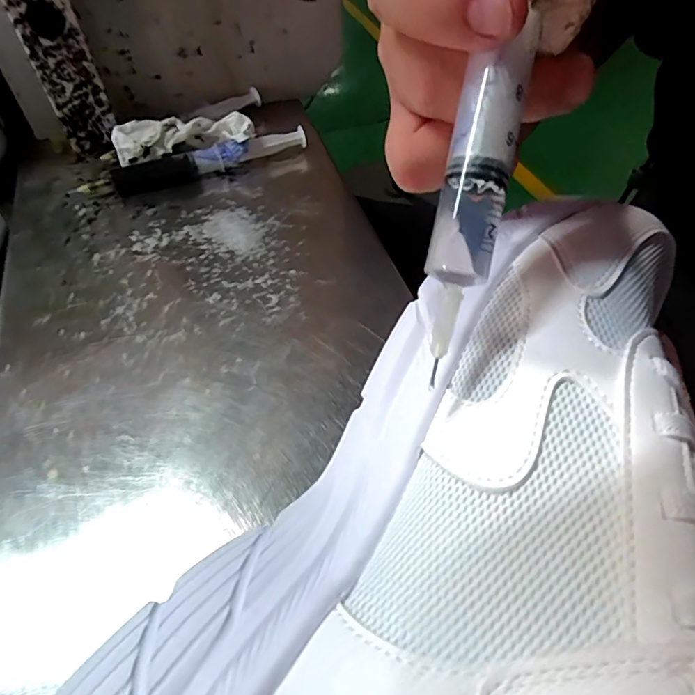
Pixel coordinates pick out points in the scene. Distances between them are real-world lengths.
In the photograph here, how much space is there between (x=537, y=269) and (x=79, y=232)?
0.315 m

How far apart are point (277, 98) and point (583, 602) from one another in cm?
47.1

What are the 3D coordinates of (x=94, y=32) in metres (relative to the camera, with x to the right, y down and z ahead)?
(-0.190, -0.236, 0.368)

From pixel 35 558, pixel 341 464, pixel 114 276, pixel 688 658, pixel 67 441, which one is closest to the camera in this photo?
pixel 688 658

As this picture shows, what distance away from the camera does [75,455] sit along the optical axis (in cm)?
23.6

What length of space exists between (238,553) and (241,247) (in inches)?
9.27

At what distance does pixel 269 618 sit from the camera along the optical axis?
0.110 m

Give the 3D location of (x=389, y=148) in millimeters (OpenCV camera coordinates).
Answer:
(14, -67, 167)

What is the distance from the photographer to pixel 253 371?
0.262 m

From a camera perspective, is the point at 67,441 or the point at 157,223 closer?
the point at 67,441

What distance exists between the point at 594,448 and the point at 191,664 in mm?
102

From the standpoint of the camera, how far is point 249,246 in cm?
32.6

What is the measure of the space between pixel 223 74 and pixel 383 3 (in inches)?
13.77

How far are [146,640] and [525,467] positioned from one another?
9.5 cm

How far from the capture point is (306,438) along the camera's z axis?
23.5 cm

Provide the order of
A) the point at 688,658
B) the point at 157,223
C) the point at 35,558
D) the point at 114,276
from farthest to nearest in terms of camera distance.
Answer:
the point at 157,223 > the point at 114,276 > the point at 35,558 > the point at 688,658

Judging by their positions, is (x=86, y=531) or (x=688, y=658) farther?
(x=86, y=531)

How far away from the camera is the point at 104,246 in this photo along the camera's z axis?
0.330 metres

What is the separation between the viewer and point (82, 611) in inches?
8.11

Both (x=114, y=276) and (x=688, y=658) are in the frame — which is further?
(x=114, y=276)

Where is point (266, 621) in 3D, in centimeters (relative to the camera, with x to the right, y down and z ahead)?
(-1.8, 6.1, 11.0)

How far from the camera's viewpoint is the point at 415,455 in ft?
0.448

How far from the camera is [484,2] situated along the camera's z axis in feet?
0.358
